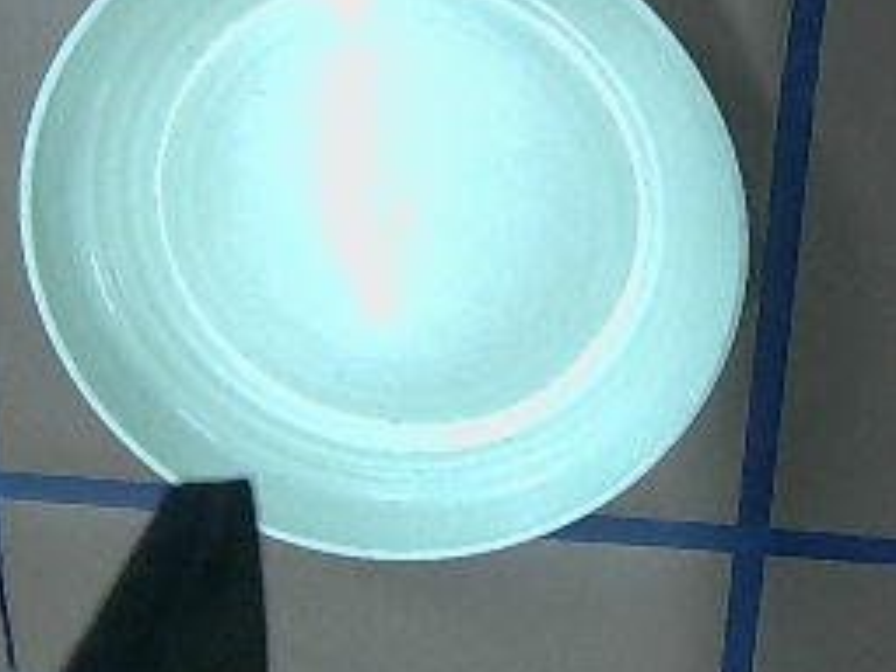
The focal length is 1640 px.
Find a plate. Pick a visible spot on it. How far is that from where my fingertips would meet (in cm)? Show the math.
Where the fingertips would meet: pixel (747, 522), depth ≈ 15.9 cm
Plate: pixel (386, 218), depth ≈ 45.7 cm
Forward = object depth - fingertip depth = 45.7 - 15.9 = 29.8 cm
Right of the fingertips ≈ -7.9 cm
Down from the fingertips ≈ -1.3 cm
Distance = √(forward² + right² + down²) = √(29.8² + (-7.9)² + (-1.3)²) = 30.9 cm
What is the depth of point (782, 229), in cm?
46.0
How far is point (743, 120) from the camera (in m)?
0.449
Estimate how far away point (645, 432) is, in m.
0.458
